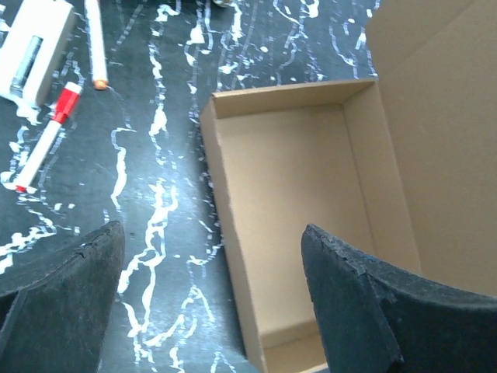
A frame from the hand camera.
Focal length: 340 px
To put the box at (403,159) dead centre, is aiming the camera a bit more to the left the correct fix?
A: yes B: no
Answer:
B: no
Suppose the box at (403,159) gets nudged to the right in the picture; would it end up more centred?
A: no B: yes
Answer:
A: no
